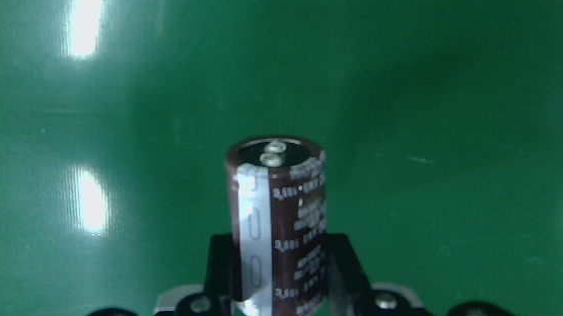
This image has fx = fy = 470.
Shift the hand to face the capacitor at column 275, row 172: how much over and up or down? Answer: 3 mm to the left / 40 mm up
